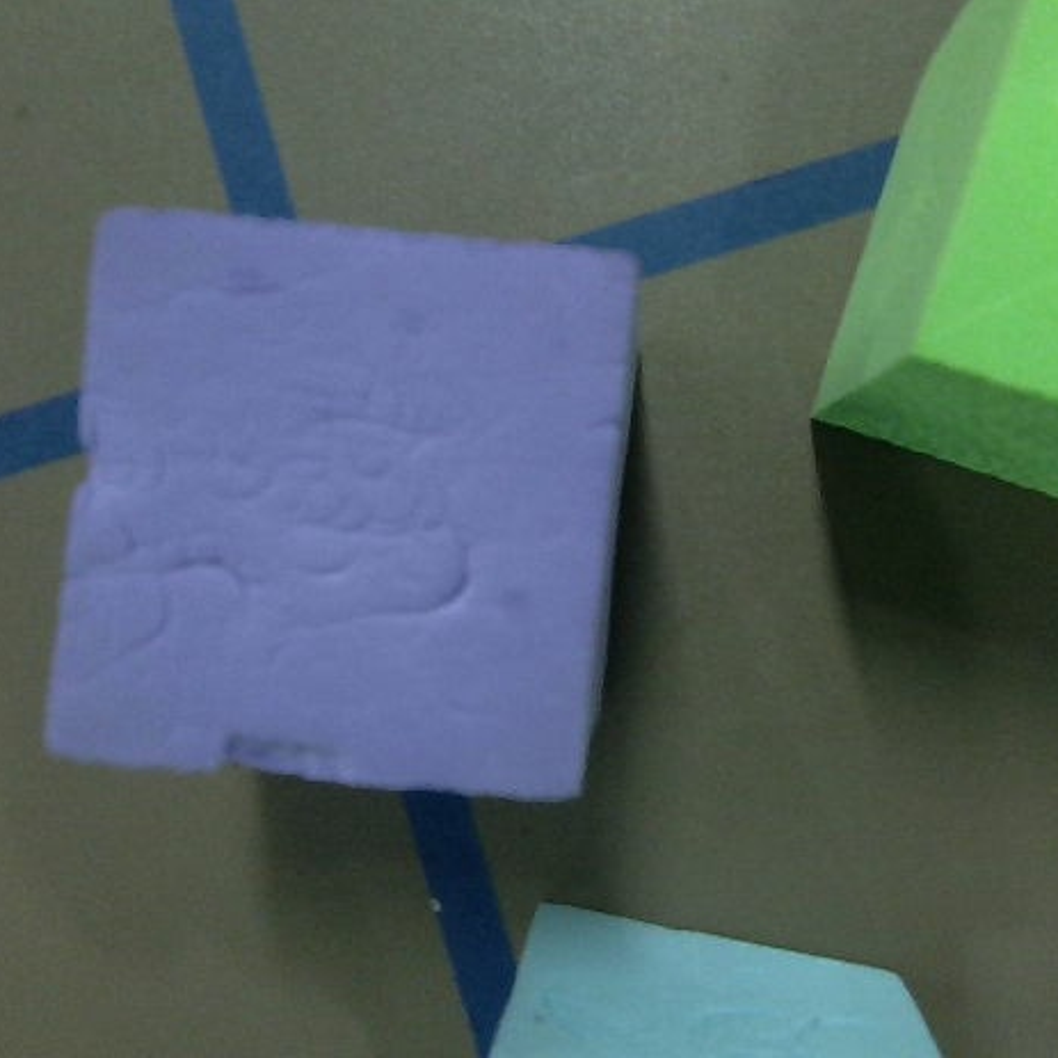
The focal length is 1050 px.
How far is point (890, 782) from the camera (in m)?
0.171
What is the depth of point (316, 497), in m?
0.114
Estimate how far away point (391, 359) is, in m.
0.114
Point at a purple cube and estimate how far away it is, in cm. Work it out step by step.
Location: (341, 549)
Opposite edges: (317, 778), (372, 232)
Apparent size = sqrt((372 - 317)**2 + (778 - 232)**2) = 549 px
Real size ~ 5.9 cm
Depth = focal length * real size / apparent size = 1050 * 5.9 / 549 = 11.3 cm
